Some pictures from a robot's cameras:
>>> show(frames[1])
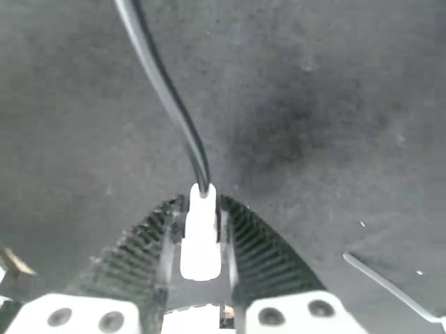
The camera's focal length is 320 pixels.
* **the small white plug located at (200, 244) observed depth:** 0.12 m.
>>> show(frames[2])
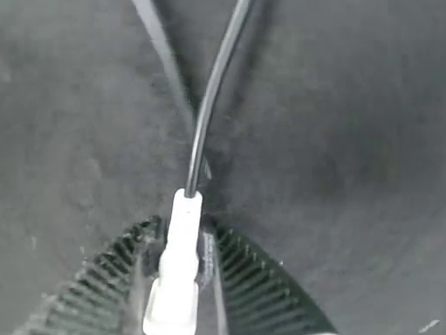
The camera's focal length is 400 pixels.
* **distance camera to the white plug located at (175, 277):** 0.12 m.
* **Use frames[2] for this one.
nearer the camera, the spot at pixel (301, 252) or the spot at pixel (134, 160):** The spot at pixel (134, 160).
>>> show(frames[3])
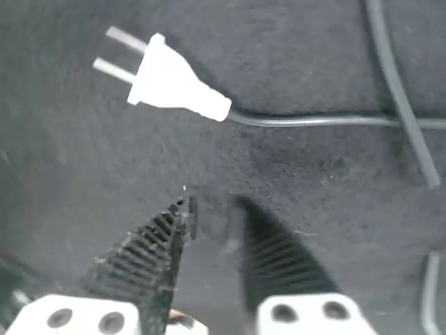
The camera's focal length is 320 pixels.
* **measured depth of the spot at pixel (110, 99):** 0.14 m.
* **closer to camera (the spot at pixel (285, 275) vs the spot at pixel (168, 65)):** The spot at pixel (285, 275).
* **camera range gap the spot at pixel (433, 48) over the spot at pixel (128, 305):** 0.04 m.
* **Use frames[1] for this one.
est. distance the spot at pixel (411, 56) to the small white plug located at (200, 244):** 0.10 m.
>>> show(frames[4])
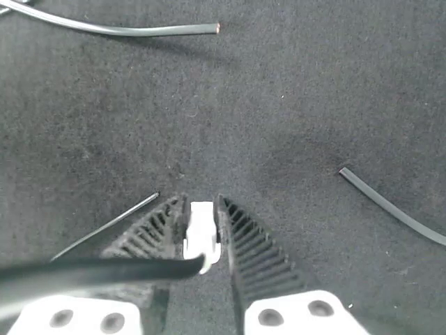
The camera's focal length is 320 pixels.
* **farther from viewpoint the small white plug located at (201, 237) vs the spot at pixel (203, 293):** The spot at pixel (203, 293).
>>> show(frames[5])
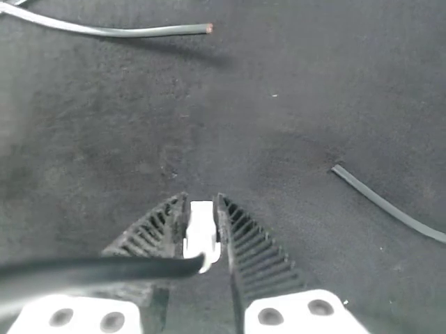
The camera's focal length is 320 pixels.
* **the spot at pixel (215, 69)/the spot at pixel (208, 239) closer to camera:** The spot at pixel (208, 239).
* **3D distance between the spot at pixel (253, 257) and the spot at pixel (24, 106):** 0.16 m.
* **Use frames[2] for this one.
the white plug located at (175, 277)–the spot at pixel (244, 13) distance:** 0.08 m.
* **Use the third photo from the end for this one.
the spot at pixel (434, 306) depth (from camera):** 0.22 m.
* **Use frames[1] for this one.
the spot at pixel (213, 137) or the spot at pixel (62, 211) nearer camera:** The spot at pixel (213, 137).
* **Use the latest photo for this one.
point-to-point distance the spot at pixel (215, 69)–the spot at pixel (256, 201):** 0.08 m.
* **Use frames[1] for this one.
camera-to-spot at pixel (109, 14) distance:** 0.10 m.
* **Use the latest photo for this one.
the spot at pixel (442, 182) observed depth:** 0.18 m.
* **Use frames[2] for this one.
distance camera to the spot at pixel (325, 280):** 0.15 m.
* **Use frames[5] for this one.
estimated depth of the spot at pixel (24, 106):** 0.18 m.
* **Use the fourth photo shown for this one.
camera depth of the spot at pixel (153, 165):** 0.18 m.
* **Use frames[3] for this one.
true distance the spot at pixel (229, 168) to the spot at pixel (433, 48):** 0.10 m.
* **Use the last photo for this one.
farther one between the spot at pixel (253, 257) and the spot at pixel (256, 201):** The spot at pixel (256, 201).
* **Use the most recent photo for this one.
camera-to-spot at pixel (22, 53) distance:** 0.18 m.
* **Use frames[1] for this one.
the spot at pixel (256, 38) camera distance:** 0.10 m.
